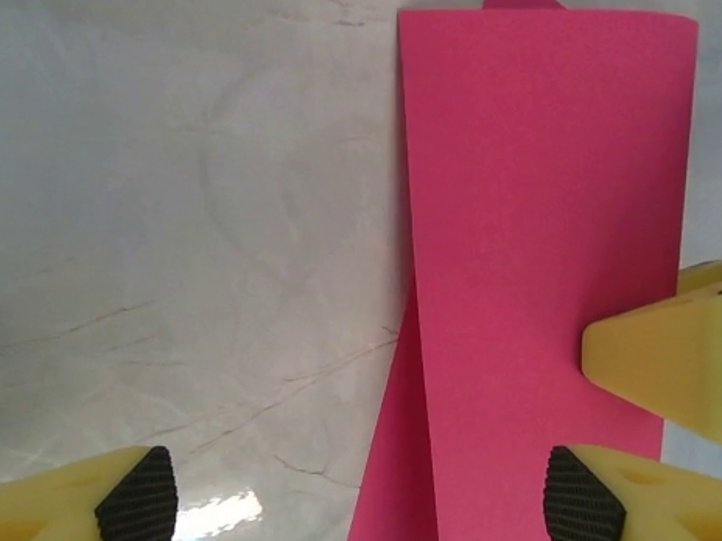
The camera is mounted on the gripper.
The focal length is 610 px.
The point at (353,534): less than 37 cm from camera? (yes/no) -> yes
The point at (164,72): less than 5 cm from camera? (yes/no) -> no
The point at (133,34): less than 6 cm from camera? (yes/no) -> no
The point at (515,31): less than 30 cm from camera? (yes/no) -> yes
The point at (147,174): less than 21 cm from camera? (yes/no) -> yes
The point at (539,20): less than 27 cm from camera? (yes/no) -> yes
